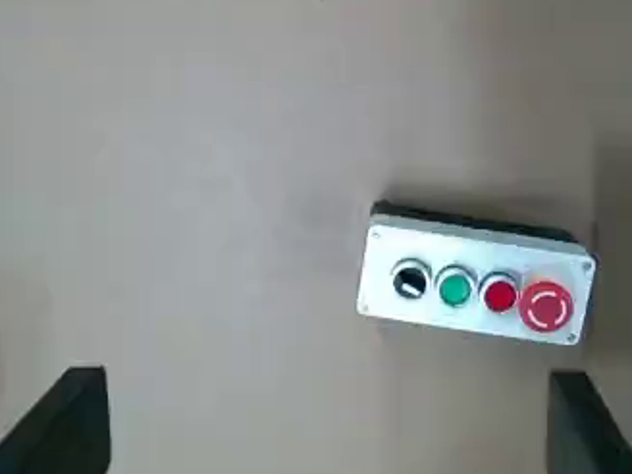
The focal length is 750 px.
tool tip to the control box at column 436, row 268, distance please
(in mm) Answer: Something like 404 millimeters.
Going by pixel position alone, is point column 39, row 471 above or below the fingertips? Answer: Point column 39, row 471 appears below the fingertips in the image.
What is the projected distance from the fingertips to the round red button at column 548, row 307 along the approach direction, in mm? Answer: Still 371 millimeters.
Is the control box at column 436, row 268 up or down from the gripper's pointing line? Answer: The gripper should go down.
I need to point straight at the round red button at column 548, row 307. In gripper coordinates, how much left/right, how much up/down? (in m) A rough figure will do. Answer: Move 0.13 meters right and 0.12 meters down.
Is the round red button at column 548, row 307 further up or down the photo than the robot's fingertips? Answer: In the photo, the round red button at column 548, row 307 appears further up.
